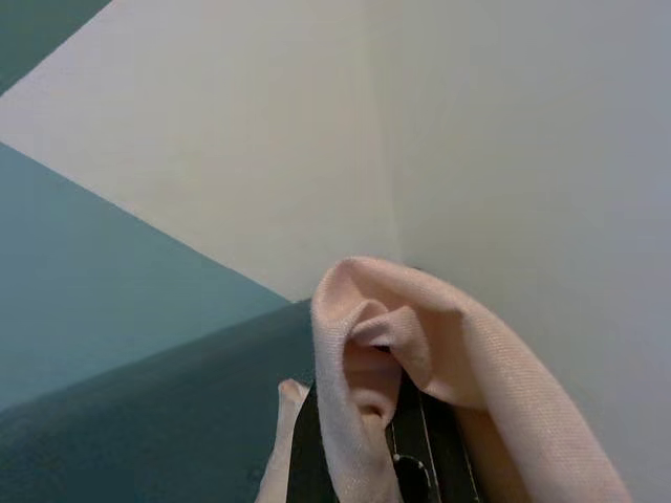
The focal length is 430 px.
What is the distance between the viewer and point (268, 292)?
794 millimetres

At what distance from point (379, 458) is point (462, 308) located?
26mm

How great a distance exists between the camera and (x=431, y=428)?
0.229 ft

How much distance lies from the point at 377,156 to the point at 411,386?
0.840 meters

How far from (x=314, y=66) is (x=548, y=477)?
2.711 feet

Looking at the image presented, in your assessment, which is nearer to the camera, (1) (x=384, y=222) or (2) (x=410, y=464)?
(2) (x=410, y=464)

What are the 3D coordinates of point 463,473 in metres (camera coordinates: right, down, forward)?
(0.019, 0.034, 0.065)

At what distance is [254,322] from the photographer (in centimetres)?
77.0

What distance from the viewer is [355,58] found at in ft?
2.729

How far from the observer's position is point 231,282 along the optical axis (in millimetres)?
765

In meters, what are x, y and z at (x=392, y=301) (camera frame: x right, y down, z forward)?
(0.009, 0.008, 0.073)

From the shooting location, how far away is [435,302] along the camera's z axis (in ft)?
0.227

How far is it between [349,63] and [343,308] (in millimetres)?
844

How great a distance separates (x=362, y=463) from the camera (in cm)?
6.4

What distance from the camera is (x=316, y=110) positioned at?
801 mm

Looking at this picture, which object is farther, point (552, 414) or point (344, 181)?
point (344, 181)

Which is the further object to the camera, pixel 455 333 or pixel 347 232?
pixel 347 232

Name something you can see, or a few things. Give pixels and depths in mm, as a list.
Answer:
- pink cloth (397, 368): 75 mm
